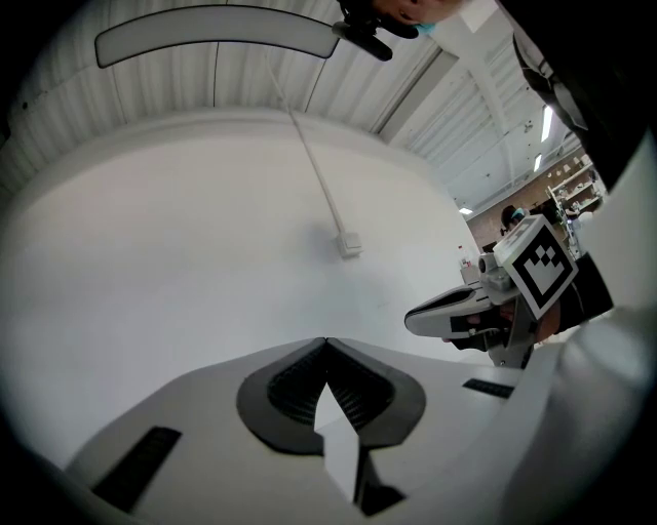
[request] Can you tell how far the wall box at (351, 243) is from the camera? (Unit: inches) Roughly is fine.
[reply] 23 in
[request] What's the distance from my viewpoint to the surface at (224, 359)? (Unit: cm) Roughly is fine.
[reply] 33 cm
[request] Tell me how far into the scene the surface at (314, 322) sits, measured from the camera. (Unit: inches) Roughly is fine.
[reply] 18 in
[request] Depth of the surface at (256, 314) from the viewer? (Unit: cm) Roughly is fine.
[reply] 41 cm
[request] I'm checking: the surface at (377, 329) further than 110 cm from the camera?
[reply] No
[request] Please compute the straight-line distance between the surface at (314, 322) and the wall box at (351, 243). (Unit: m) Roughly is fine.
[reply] 0.31 m
